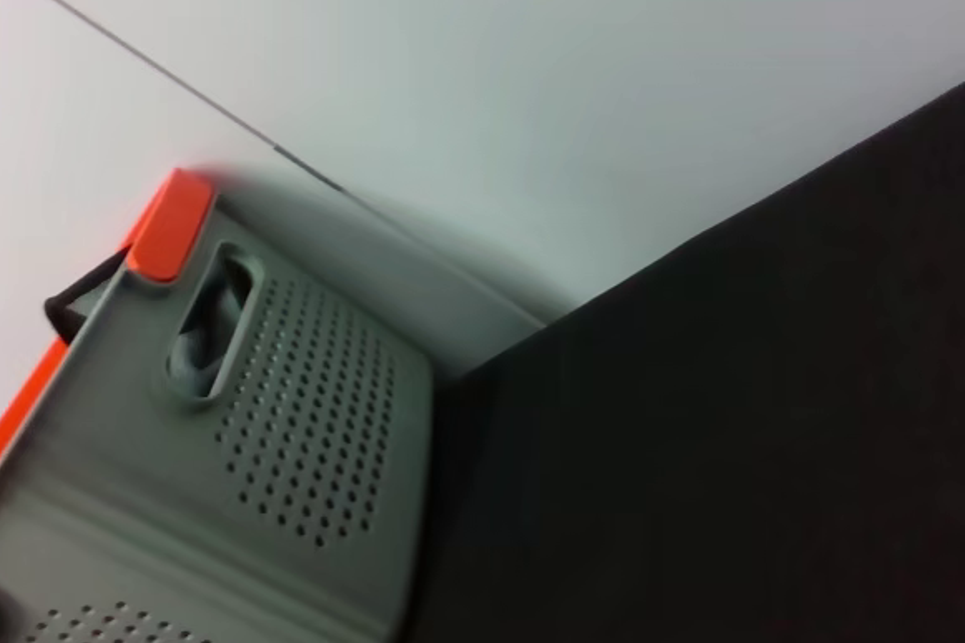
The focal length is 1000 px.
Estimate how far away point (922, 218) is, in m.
0.358
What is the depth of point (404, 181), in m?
0.525
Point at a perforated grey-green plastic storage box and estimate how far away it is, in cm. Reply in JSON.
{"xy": [158, 527], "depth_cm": 41.1}
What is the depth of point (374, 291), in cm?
59.0
